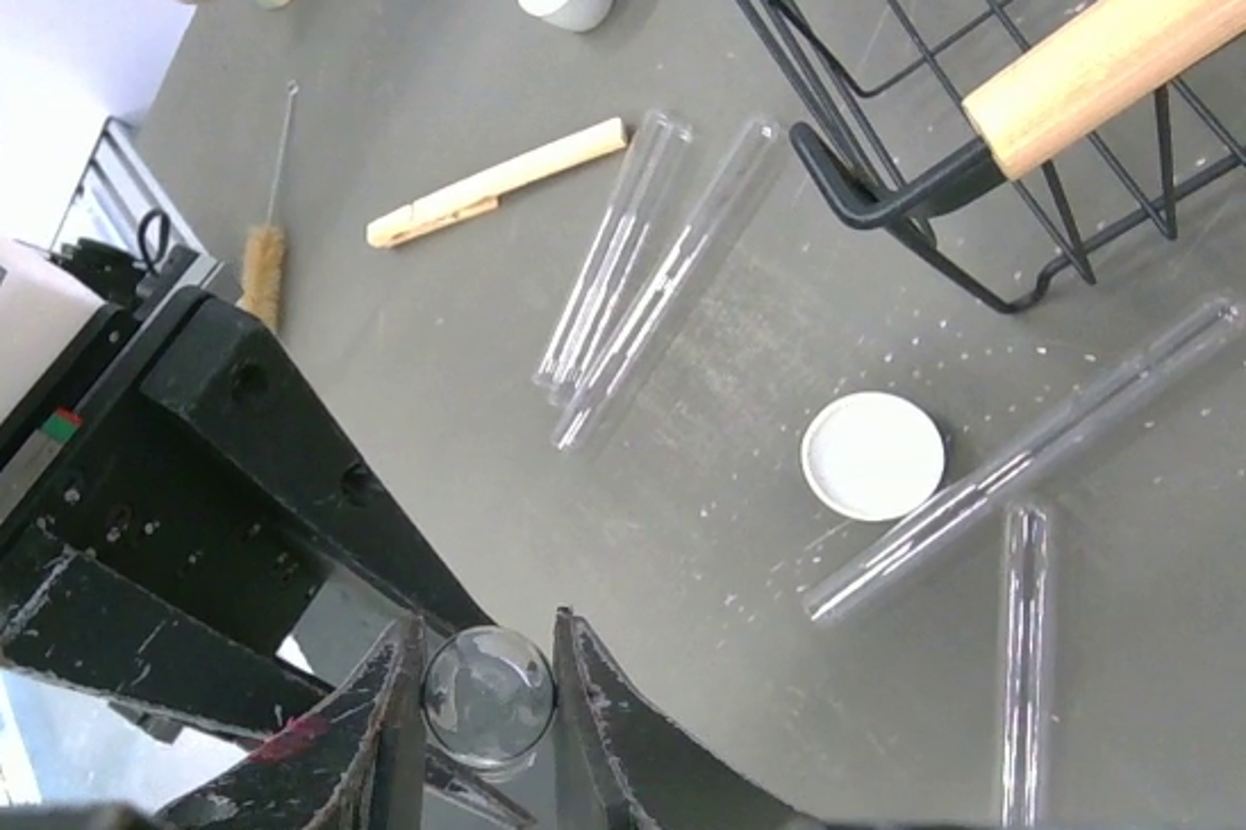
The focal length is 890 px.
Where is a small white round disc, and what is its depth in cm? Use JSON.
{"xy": [874, 460], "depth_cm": 35.0}
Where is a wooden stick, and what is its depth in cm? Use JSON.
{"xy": [469, 198], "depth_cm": 50.2}
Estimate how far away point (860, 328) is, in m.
0.37
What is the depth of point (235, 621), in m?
0.20
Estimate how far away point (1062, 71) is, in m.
0.15
